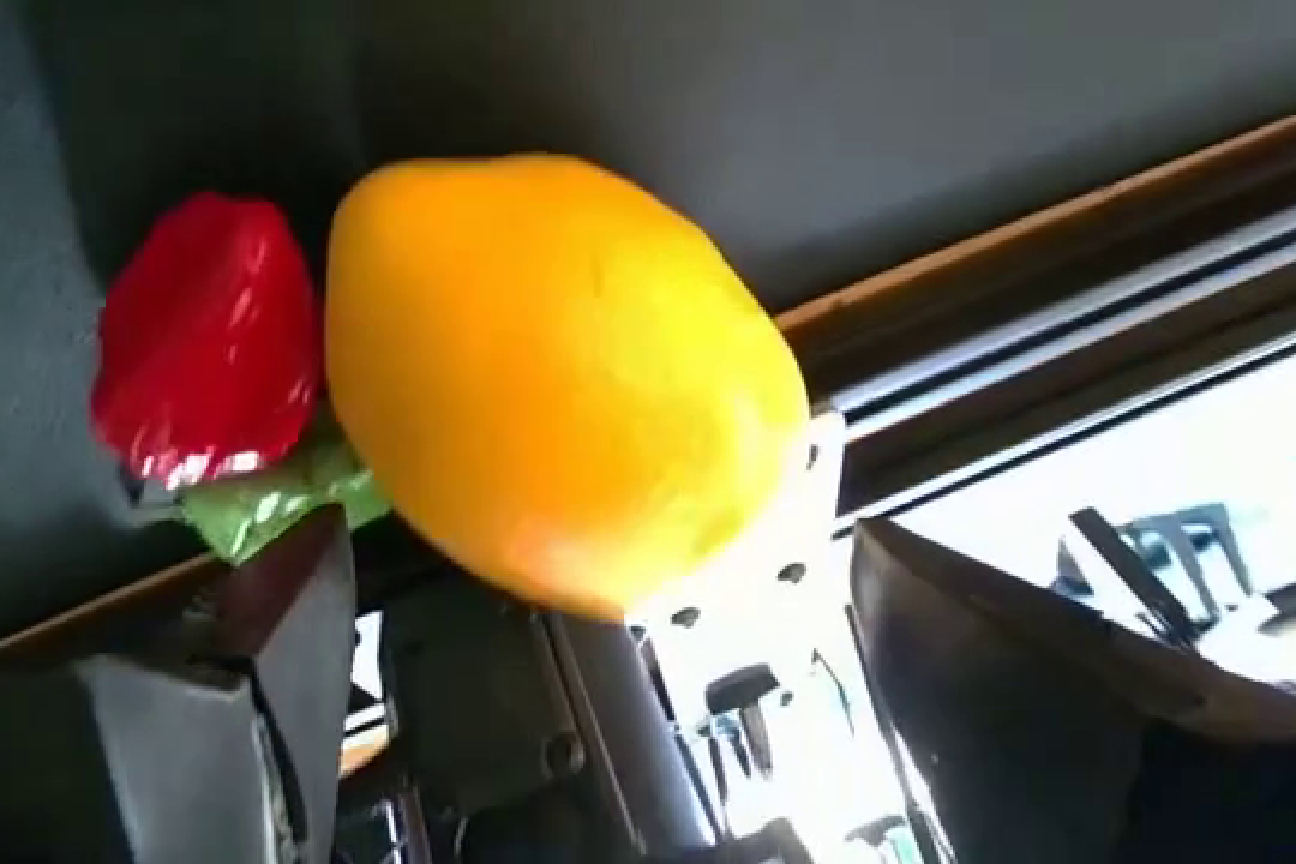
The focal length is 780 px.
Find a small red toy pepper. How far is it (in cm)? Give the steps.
Position in the image: (207, 385)
Opposite edges: (196, 481), (225, 197)
Span in the image = √((225 − 196)² + (481 − 197)²) = 285 px
Physical span ≈ 3.6 cm
Depth = focal length × physical span / span in the image = 780 × 3.6 / 285 = 9.9 cm
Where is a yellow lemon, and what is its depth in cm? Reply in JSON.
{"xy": [570, 394], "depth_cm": 9.1}
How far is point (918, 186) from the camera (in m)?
0.141
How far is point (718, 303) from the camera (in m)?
0.098
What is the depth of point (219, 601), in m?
0.075
